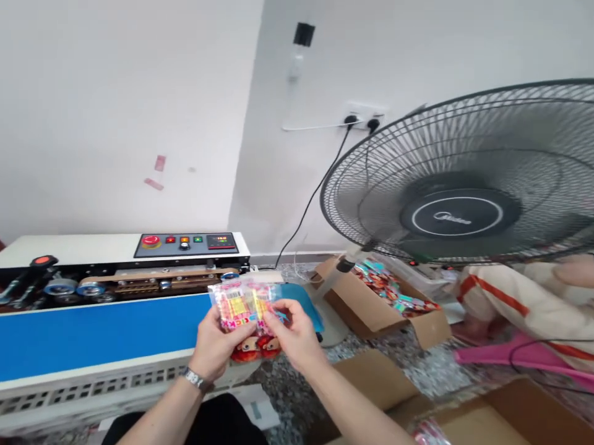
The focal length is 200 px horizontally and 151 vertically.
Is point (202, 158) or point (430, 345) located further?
point (430, 345)

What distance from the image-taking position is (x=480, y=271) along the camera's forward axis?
1039 millimetres

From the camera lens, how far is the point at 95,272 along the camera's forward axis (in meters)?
0.33

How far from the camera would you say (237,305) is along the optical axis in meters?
0.32

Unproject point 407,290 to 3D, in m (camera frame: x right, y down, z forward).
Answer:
(0.471, 0.406, 1.058)

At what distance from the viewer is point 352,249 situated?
710 millimetres

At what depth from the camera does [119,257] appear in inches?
14.14

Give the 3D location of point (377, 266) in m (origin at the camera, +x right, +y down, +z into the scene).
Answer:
(0.363, 0.281, 1.091)

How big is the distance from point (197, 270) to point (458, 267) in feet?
4.06

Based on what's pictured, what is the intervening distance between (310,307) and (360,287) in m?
0.36

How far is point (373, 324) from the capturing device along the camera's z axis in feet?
2.64

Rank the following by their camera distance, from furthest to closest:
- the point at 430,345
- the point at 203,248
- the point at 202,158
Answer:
the point at 430,345 → the point at 203,248 → the point at 202,158

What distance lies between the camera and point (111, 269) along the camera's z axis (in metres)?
0.35

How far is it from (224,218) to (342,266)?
0.48m

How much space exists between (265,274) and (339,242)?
707 millimetres

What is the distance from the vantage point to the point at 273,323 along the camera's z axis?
320 mm

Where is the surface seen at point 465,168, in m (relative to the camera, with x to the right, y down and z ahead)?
(0.272, -0.122, 0.420)

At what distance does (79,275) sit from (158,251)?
174 millimetres

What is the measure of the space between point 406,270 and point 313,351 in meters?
0.99

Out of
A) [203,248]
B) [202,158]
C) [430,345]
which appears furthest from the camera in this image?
[430,345]

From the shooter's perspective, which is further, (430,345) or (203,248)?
(430,345)

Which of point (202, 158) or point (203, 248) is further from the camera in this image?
point (203, 248)

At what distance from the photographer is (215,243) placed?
0.49 m
